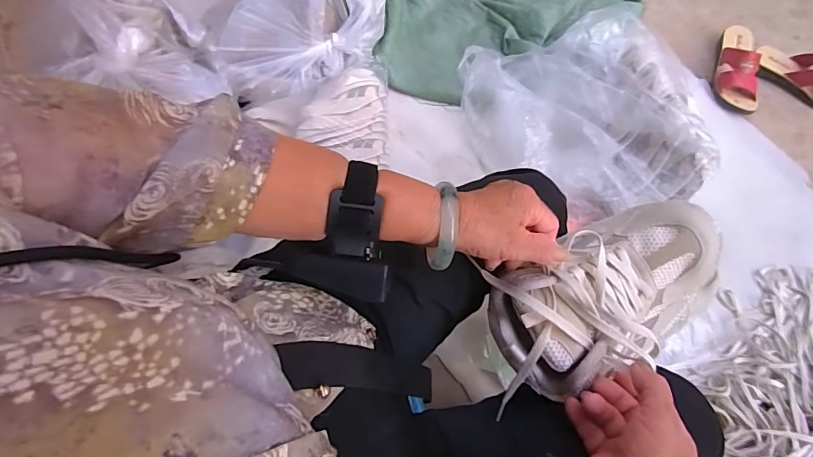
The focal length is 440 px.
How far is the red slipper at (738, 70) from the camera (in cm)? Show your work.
Edge pixels: (740, 25), (735, 111)
True span across the view ≈ 19.0 cm
Span in the image = √((740 − 735)² + (111 − 25)²) = 86 px
Depth = focal length × true span ÷ span in the image = 440 × 19.0 ÷ 86 = 97.2 cm
